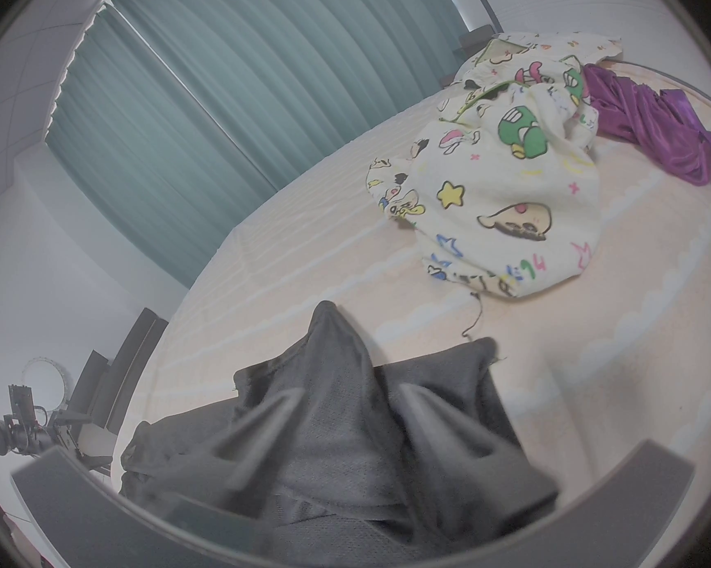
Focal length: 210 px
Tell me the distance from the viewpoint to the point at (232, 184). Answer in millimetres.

1386 mm or so.

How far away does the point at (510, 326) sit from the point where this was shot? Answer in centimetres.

Approximately 11 cm.

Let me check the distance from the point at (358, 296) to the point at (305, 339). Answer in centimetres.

Best guess: 7 cm.

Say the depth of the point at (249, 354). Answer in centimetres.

Close to 25 cm.

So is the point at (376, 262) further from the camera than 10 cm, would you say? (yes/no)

yes

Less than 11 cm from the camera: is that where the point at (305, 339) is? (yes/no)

no

